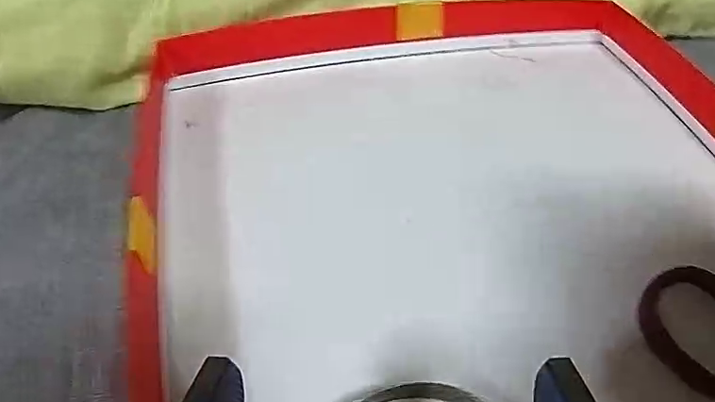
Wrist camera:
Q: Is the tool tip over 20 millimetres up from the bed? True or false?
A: True.
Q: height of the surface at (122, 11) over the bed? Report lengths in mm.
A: 42 millimetres.
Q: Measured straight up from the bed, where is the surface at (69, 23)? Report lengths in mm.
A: 45 millimetres.
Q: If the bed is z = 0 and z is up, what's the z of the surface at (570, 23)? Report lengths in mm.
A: 0 millimetres.
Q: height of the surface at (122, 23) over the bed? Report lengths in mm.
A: 36 millimetres.
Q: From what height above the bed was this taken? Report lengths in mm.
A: 162 millimetres.
